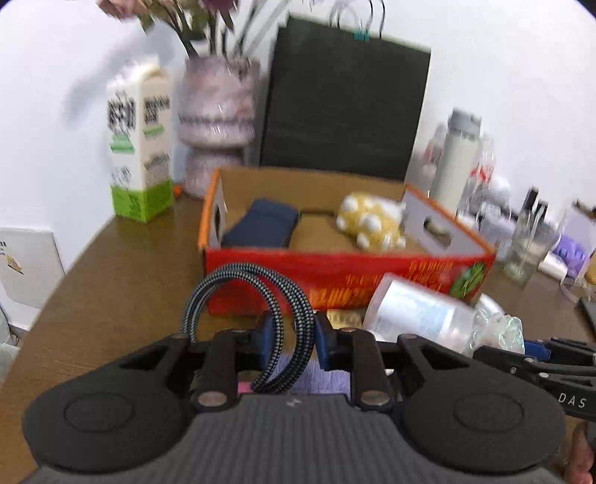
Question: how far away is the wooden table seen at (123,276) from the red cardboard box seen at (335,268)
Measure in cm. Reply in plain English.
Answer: distance from the red cardboard box seen at (335,268) to the wooden table seen at (123,276) is roughly 22.0 centimeters

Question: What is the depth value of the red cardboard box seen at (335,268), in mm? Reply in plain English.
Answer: The red cardboard box seen at (335,268) appears at a camera distance of 223 millimeters.

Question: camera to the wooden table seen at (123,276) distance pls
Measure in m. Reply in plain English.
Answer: The wooden table seen at (123,276) lies at roughly 0.258 meters from the camera.

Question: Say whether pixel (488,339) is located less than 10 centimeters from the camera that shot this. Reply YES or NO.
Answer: NO

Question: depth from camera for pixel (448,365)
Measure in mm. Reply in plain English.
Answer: Pixel (448,365) lies at roughly 75 millimeters from the camera.

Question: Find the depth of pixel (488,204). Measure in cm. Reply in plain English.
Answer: The z-distance from the camera to pixel (488,204) is 58.7 centimeters.

